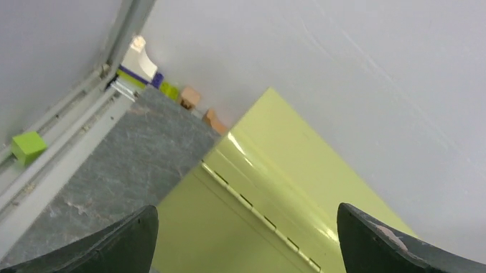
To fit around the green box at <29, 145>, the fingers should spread 33 mm.
